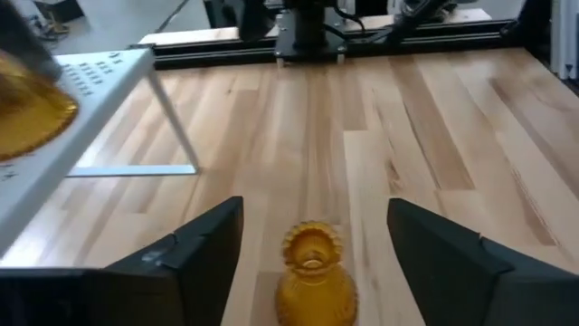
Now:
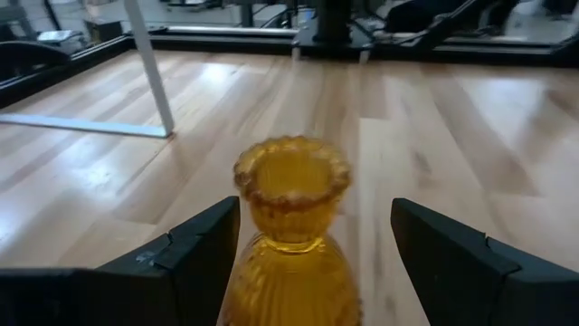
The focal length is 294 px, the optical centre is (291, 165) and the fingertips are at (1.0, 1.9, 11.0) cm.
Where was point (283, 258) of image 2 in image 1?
[308, 289]
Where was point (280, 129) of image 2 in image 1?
[283, 153]
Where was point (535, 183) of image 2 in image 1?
[473, 179]
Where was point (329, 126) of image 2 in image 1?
[320, 143]
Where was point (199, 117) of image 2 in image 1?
[215, 147]
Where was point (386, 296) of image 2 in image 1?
[372, 279]
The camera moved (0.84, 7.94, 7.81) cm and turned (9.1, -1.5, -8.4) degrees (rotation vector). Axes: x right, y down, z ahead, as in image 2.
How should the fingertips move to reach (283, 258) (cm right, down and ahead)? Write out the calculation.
Same point in image 1: (308, 289)
Lens distortion: small
Without the rotation = (308, 289) rotated by (-9.1, 1.5, 8.4) degrees = (294, 350)
Parallax in y = 350 - 258 = 92 px
Pixels from centre = 350 - 165 = 185 px
Depth = (focal length * move down - pixels from centre * move ahead) / parallax = (294 * 7.94 - 185 * 7.81) / 92 = (2334.36 - 1444.85) / 92 = 889.51 / 92 = 9.7 cm
Right of the camera = (x - centre x) * depth / focal length = (283 - 291) * 9.7 / 294 = -0.3 cm
Down from the camera = (y - centre y) * depth / focal length = (258 - 165) * 9.7 / 294 = 3.1 cm
Offset = (right, down, depth) - fingertips = (-0.3, 3.1, 9.7) - (1.0, 1.9, 11.0) = (-1.3, 1.2, -1.3) cm
Is that point where the fingertips would close? yes
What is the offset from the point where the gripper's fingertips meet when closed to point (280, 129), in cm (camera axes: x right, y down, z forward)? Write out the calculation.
Same point in image 1: (283, 153)
Lens distortion: small
Without the rotation = (283, 153) rotated by (-9.1, 1.5, 8.4) degrees = (289, 199)
Parallax in y = 199 - 129 = 70 px
Pixels from centre = 199 - 165 = 34 px
Depth = (focal length * move down - pixels from centre * move ahead) / parallax = (294 * 7.94 - 34 * 7.81) / 70 = (2334.36 - 265.54) / 70 = 2068.82 / 70 = 29.6 cm
Right of the camera = (x - centre x) * depth / focal length = (280 - 291) * 29.6 / 294 = -1.1 cm
Down from the camera = (y - centre y) * depth / focal length = (129 - 165) * 29.6 / 294 = -3.6 cm
Offset = (right, down, depth) - fingertips = (-1.1, -3.6, 29.6) - (1.0, 1.9, 11.0) = (-2.1, -5.5, 18.6) cm
Is that point where the fingertips would close? no
